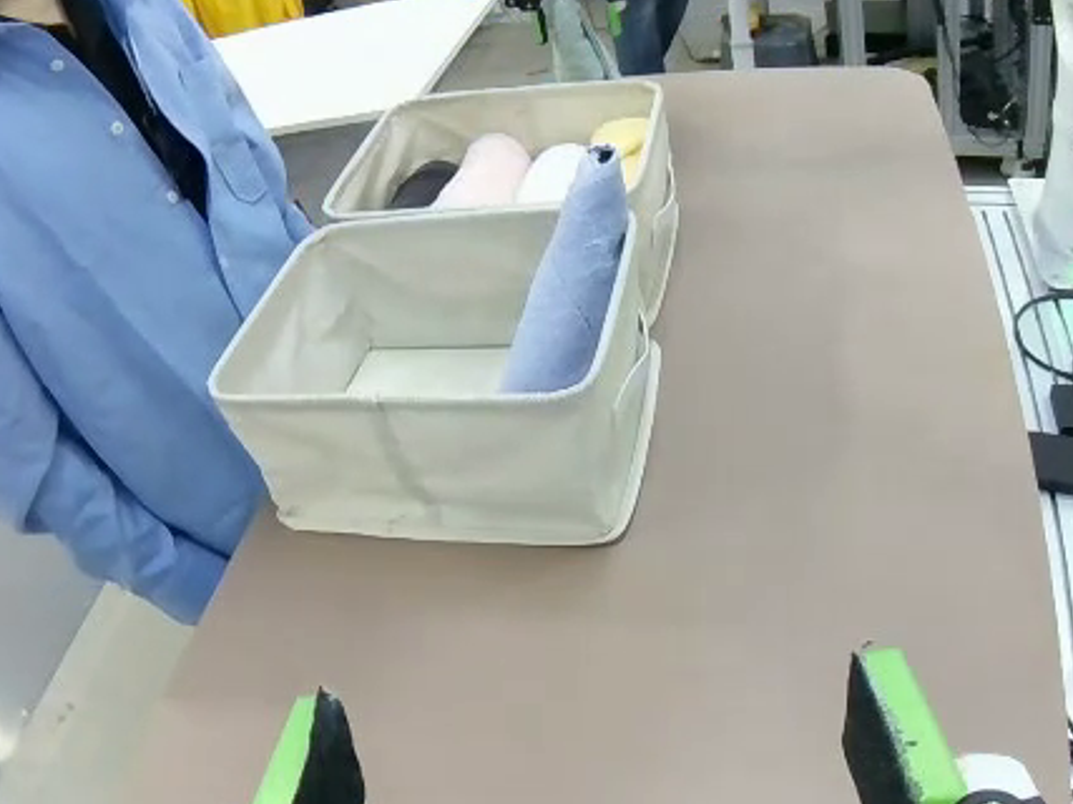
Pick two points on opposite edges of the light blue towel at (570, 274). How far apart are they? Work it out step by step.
Actual size ≈ 5.4 cm
Endpoints: (540, 265), (612, 288)
Size in pixels = √((612 - 540)² + (288 - 265)²) = 76 px
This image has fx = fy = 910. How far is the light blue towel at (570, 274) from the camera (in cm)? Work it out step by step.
Depth = focal length · actual size / size in pixels = 910 · 5.4 / 76 = 64.7 cm
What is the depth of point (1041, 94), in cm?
213.3
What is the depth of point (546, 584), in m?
0.614
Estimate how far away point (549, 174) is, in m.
0.852
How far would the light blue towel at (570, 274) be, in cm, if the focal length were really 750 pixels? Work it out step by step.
Depth = focal length · actual size / size in pixels = 750 · 5.4 / 76 = 53.3 cm
